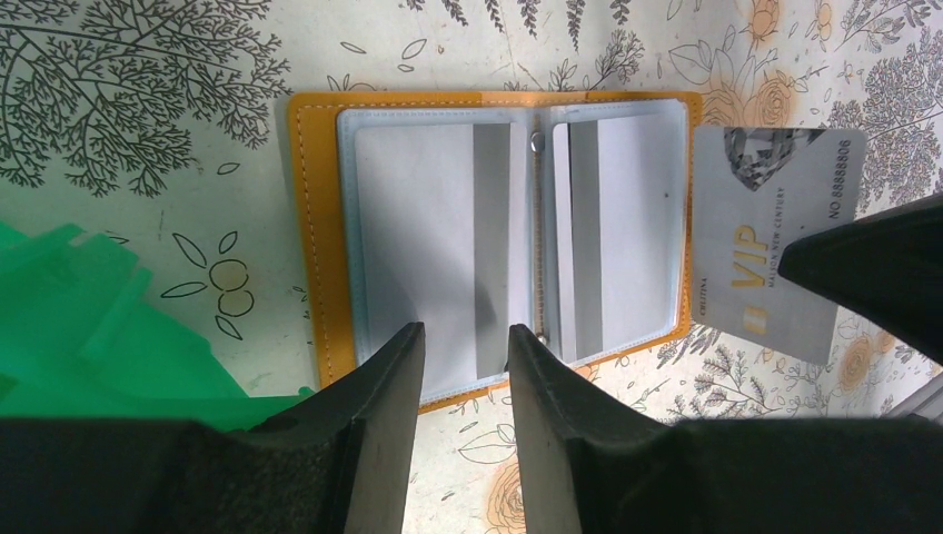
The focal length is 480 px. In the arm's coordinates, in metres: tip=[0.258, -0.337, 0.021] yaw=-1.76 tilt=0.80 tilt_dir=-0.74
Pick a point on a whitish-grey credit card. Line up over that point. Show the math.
Whitish-grey credit card: pixel (777, 175)
Spot straight below the gripper: (458, 327)
Error right in the image ≈ 0.099 m
Error up in the image ≈ 0.048 m
Image right, in the arm's axes = (cos(yaw), sin(yaw)) = (cos(-1.76), sin(-1.76)) = (-0.188, -0.982)
Image up, in the arm's axes = (-sin(yaw), cos(yaw)) = (0.982, -0.188)
Move = error right × image right + error up × image up = 0.099 × (-0.188, -0.982) + 0.048 × (0.982, -0.188) = (0.029, -0.106) m
New position = tip + move = (0.258, -0.337) + (0.029, -0.106) = (0.287, -0.443) m
Distance to move = √(0.029² + (-0.106)²) = 0.110 m
Lined up before the move (within 0.02 m)? 0.110 ≥ 0.02, so no
